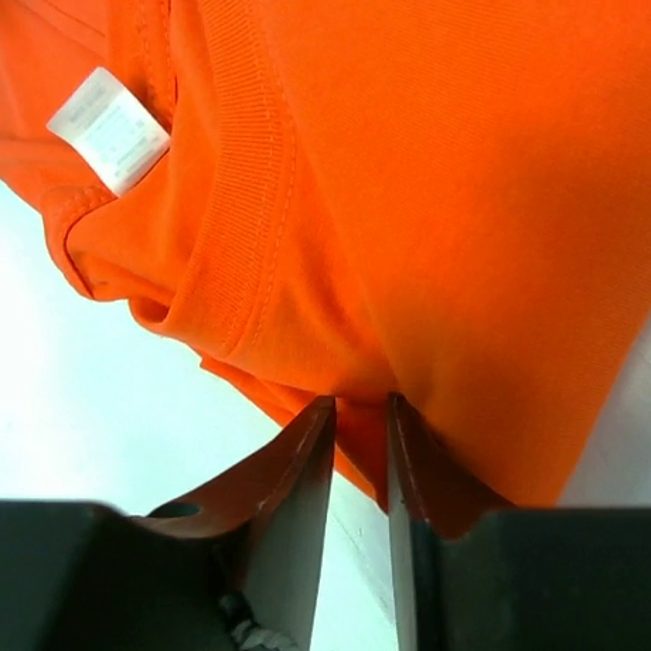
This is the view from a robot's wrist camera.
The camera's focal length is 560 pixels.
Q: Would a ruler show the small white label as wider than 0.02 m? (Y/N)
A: Y.
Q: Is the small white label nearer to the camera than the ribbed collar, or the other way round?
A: The ribbed collar.
